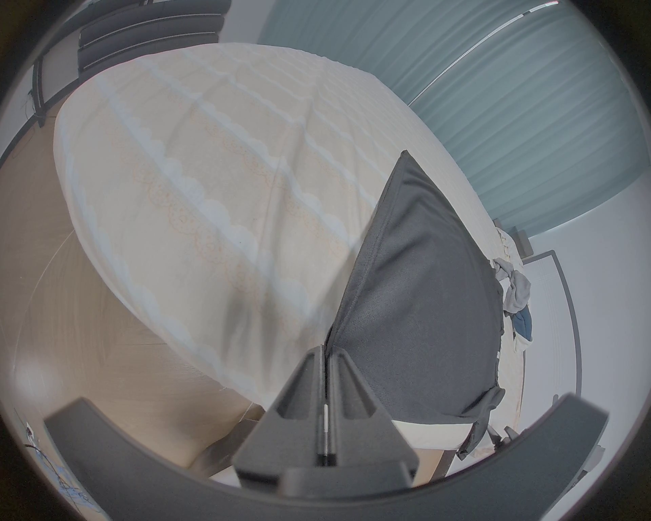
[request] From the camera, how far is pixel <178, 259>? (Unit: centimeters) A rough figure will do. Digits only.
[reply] 9
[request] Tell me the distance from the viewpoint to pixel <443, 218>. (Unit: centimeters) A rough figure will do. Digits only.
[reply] 29
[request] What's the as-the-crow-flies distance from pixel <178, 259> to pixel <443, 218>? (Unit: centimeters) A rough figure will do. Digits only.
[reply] 38
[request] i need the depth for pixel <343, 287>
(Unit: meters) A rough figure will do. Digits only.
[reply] 0.14
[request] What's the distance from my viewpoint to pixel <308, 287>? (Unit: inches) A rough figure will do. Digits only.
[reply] 5
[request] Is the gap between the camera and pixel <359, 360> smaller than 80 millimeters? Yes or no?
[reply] no
